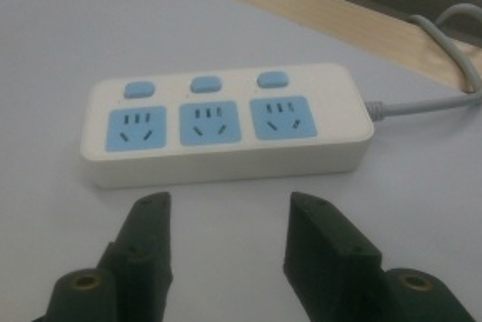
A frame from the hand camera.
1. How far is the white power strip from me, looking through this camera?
approximately 21 cm
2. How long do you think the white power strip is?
approximately 16 cm
